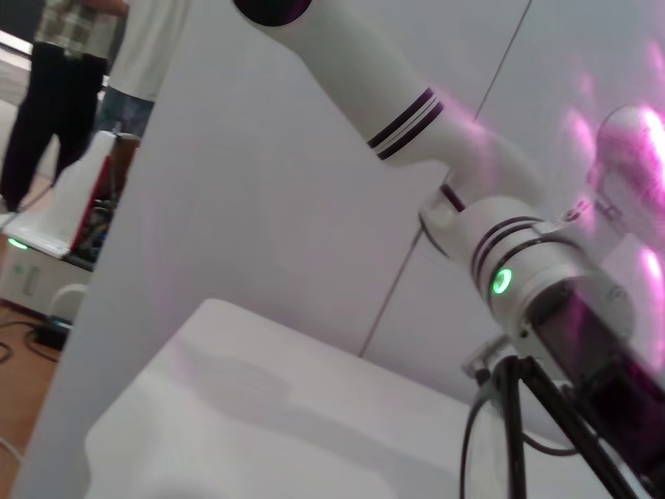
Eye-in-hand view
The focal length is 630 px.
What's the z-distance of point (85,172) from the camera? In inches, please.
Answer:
Roughly 74.3 inches
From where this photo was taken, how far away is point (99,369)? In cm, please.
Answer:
Roughly 83.5 centimeters
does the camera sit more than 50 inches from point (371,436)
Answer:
No
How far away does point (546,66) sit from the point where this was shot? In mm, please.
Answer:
Roughly 731 millimeters
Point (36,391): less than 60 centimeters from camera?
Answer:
No
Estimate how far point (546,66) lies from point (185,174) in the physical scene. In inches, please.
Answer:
Roughly 17.6 inches
